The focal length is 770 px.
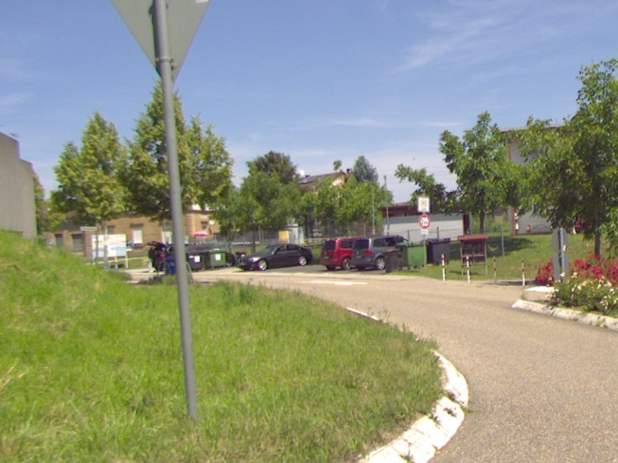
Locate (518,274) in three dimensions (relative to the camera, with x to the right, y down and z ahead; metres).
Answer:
(9.22, 1.81, 32.89)

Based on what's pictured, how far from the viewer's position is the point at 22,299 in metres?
12.1

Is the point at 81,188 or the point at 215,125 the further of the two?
the point at 81,188

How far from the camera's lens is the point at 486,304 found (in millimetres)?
18878

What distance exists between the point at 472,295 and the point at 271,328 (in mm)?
11092

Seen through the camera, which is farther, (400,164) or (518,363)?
(400,164)

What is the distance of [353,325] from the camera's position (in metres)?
12.3

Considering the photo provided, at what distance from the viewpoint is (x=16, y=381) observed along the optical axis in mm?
7725

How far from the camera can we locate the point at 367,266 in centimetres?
3843

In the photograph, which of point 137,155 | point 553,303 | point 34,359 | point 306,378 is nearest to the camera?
point 306,378

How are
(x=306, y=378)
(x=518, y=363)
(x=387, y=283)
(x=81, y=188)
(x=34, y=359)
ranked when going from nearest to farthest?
(x=306, y=378)
(x=34, y=359)
(x=518, y=363)
(x=387, y=283)
(x=81, y=188)

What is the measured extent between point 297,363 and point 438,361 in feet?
5.27

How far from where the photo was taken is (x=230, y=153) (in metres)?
31.5

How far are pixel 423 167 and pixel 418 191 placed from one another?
4.11 ft

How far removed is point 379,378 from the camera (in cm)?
726

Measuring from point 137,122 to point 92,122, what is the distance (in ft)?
31.7

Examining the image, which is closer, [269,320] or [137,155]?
[269,320]

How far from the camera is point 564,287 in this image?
16.6 meters

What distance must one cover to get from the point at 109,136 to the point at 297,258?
1375 cm

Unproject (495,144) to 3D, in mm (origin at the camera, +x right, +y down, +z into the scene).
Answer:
(9031, -4070, 36498)

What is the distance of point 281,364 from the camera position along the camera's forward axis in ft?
26.6

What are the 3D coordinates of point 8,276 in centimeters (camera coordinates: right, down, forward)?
(-469, 71, 1312)

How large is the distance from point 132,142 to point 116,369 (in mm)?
23033
